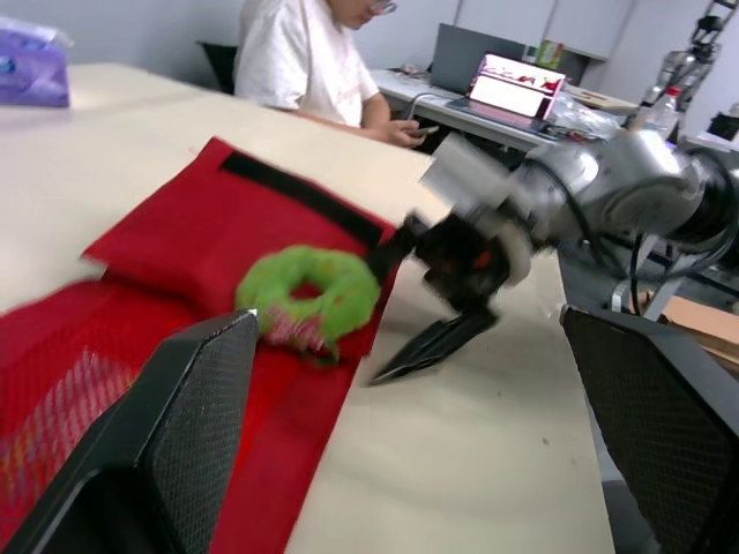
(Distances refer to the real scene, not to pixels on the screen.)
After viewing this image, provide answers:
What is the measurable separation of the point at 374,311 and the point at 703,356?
233 millimetres

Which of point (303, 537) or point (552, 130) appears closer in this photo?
point (303, 537)

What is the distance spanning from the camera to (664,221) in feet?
0.994

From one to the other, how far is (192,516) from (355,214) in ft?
0.987

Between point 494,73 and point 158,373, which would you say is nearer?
point 158,373

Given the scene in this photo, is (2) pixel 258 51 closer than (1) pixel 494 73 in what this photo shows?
Yes

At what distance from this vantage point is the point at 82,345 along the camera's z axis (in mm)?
211

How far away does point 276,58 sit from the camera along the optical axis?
0.921 m

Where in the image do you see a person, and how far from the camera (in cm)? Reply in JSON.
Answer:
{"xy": [312, 58], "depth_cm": 96.7}

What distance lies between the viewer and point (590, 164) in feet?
0.975

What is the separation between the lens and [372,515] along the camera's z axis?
189mm

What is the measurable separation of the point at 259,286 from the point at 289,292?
0.018m

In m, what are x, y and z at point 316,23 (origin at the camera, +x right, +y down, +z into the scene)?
(-0.121, -0.542, 0.960)

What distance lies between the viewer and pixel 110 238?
0.264m

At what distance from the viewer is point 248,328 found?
0.097 meters

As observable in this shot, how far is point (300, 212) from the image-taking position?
0.334 meters

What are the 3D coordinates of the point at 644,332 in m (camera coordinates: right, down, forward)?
(0.045, 0.009, 0.074)

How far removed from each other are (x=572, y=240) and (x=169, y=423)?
0.304m
